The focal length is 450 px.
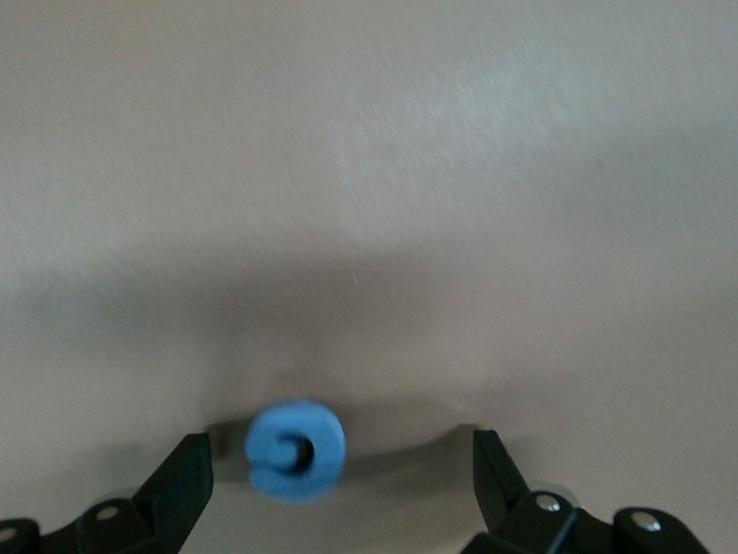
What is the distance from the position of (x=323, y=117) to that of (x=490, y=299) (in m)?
0.078

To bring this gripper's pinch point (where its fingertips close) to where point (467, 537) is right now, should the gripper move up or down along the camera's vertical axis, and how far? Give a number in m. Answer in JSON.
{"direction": "down", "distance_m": 0.031}

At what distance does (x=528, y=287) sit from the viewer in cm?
14.4

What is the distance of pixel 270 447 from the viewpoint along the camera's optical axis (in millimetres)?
142

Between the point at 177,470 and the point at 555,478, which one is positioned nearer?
the point at 177,470

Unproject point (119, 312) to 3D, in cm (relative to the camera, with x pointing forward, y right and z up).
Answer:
(14.3, -8.1, -1.1)

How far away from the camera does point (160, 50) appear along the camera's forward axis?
0.132m

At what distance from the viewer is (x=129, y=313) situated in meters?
0.143

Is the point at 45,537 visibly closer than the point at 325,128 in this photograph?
Yes

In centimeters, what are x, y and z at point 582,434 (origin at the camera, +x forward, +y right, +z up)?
(15.1, 7.2, -5.3)

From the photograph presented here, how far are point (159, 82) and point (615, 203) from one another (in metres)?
0.146

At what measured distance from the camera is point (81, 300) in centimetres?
14.2

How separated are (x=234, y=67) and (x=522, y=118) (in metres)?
0.089

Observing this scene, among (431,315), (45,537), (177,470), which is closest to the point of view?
(45,537)

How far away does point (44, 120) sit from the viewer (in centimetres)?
13.4

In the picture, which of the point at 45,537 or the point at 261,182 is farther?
the point at 261,182

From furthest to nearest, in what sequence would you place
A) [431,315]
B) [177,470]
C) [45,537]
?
1. [431,315]
2. [177,470]
3. [45,537]

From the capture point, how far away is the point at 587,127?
0.138 metres

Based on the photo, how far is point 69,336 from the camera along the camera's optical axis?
144 millimetres

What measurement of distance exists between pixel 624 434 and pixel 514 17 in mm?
140

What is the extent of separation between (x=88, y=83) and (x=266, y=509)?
148 mm

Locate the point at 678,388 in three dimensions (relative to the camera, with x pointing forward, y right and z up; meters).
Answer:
(0.150, 0.104, -0.037)

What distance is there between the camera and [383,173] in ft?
0.455

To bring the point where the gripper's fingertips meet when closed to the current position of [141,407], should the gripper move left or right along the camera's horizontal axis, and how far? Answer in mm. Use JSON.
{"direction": "left", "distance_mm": 66}

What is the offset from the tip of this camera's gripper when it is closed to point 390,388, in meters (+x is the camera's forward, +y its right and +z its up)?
(-0.016, 0.017, 0.023)

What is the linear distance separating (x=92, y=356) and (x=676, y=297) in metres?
0.192

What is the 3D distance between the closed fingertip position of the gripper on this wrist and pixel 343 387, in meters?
0.029
